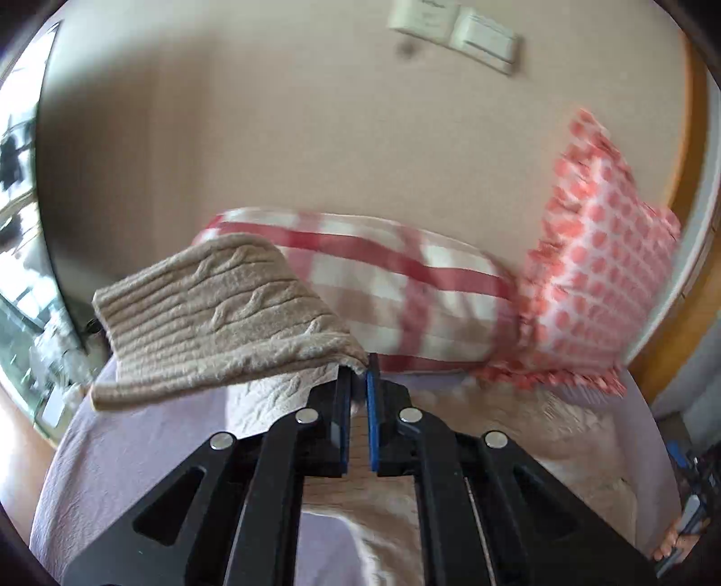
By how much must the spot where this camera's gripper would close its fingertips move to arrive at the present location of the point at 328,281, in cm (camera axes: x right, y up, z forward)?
(-3.2, 4.8, 14.8)

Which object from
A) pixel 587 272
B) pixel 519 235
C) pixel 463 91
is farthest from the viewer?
pixel 519 235

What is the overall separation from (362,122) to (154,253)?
1.436 ft

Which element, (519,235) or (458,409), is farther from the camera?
(519,235)

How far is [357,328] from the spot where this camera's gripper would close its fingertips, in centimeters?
15.3

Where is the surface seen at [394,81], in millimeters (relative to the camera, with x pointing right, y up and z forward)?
(46, 277, 279)

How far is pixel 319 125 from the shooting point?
31.8 centimetres

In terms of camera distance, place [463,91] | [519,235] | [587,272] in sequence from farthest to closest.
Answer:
[519,235] → [587,272] → [463,91]

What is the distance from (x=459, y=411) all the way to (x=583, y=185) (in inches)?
14.48

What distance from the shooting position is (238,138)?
324 mm

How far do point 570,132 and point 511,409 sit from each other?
0.434m

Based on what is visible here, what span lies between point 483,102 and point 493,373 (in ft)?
1.309

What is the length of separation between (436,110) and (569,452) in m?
0.528

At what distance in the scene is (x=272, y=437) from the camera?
2.52 inches

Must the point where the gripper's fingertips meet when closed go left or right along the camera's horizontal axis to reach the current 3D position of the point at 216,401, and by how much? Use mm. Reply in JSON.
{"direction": "left", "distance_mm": 150}

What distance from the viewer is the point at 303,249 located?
0.925 ft

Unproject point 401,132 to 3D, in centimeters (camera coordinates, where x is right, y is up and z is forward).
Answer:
(5.5, 21.6, 32.1)

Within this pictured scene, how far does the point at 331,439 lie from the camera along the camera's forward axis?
0.070m

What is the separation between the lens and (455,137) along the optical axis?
12.53 inches

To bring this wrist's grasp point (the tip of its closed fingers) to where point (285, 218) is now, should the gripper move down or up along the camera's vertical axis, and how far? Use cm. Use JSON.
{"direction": "up", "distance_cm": 12.3}

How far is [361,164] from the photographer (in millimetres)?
350

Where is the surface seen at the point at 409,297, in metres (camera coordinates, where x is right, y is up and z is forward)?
(0.054, -0.003, 0.297)

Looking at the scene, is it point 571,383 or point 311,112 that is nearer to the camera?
point 311,112

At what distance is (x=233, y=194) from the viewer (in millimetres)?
372

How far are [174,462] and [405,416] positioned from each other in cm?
24.3

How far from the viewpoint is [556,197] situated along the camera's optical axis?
297 millimetres
